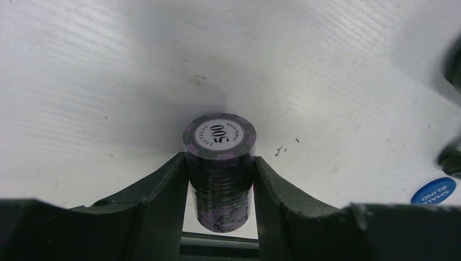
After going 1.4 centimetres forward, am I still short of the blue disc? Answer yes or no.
yes
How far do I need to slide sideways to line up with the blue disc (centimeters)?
22.9 centimetres right
